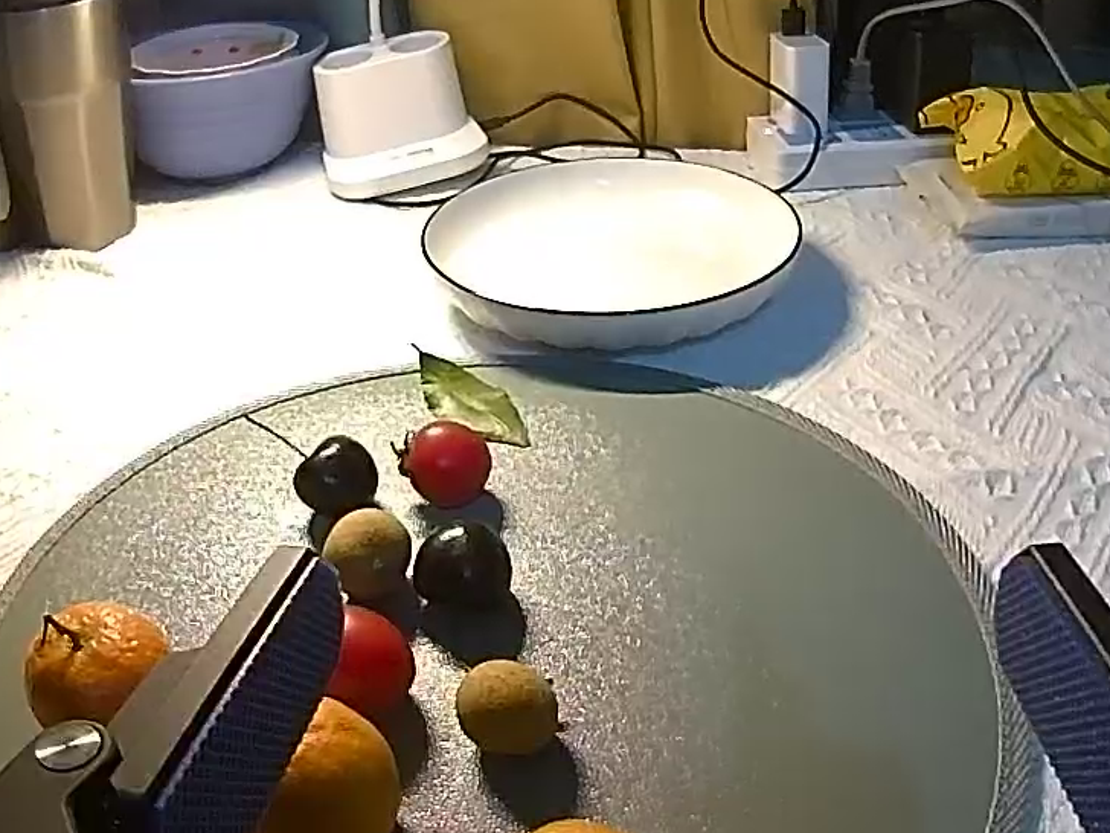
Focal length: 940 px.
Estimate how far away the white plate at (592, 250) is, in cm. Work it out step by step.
Physical size ≈ 17.3 cm
Opposite edges: (424, 254), (796, 254)
Size in pixels = 796 - 424 = 372 px
Distance = focal length * physical size / size in pixels = 940 * 17.3 / 372 = 43.7 cm
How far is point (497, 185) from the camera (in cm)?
49.1
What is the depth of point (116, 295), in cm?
42.6
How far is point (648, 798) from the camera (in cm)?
20.5
